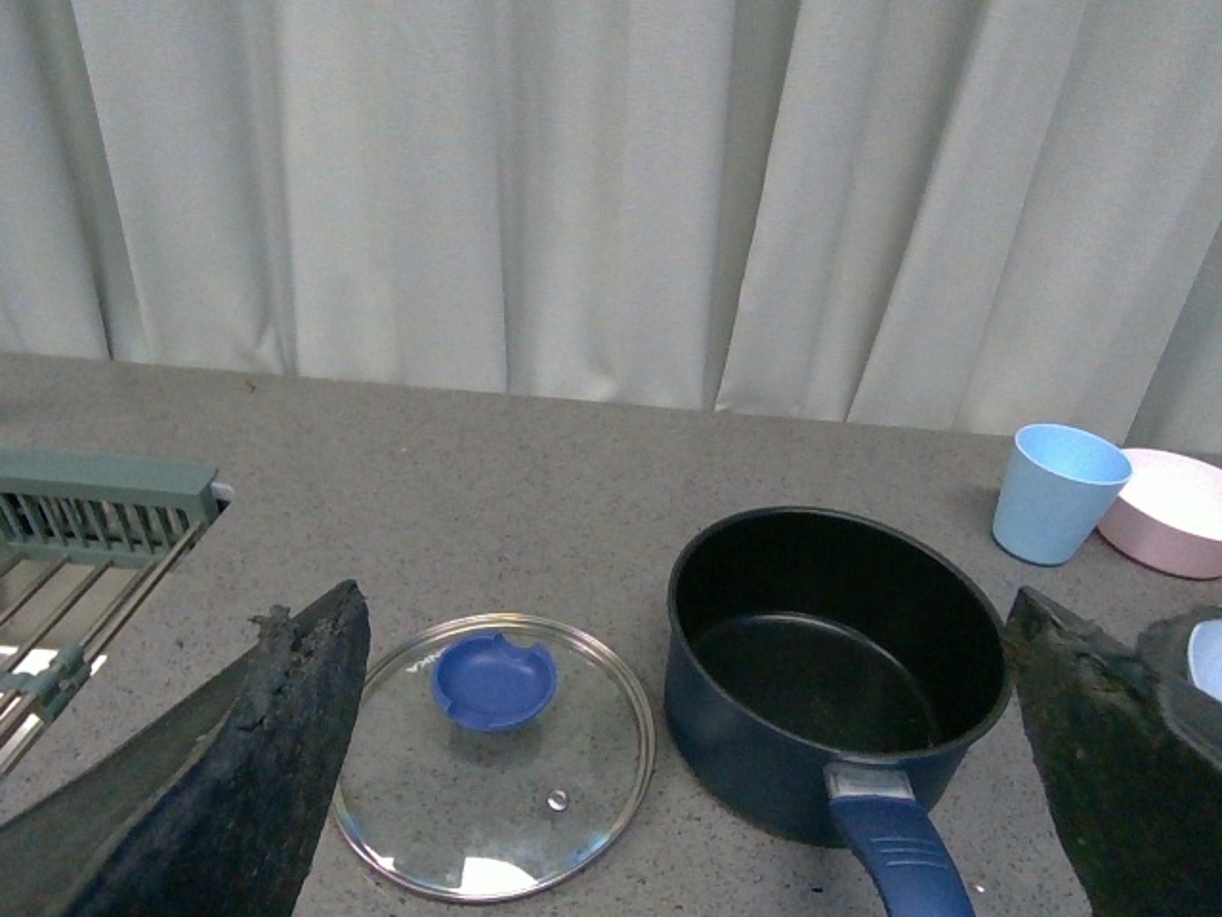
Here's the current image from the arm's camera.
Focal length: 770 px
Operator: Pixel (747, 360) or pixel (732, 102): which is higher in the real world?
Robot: Pixel (732, 102).
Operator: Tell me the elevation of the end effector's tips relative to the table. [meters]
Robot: 0.276 metres.
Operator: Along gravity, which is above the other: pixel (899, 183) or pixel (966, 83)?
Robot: Pixel (966, 83).
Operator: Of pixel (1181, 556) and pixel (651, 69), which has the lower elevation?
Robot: Pixel (1181, 556).
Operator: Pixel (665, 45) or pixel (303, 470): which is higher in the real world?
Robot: Pixel (665, 45).
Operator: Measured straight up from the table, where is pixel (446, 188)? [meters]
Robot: 0.188 metres.
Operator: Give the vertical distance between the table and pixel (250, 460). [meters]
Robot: 0.000 metres.
